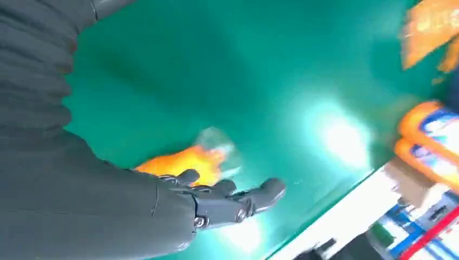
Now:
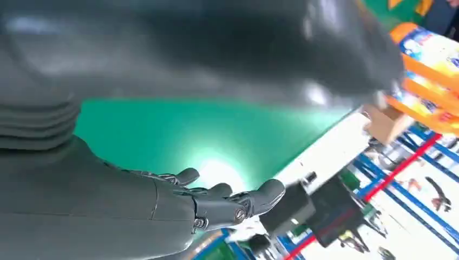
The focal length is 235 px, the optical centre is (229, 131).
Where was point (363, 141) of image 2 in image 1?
[390, 200]
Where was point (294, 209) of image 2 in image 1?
out of view
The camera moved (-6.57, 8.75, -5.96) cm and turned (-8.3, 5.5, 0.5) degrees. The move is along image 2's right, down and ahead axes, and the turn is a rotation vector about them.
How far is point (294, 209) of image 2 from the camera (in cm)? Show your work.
In image 1: out of view, so can't triangulate
Estimated depth ≈ 92.7 cm
